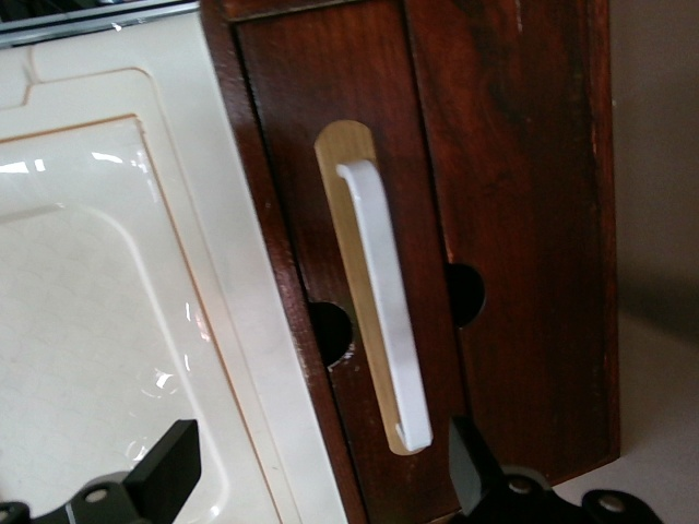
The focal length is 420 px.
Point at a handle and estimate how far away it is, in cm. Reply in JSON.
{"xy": [382, 318], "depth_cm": 20.8}
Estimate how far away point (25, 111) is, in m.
0.181
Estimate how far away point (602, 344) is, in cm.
27.9
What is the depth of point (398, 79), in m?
0.208
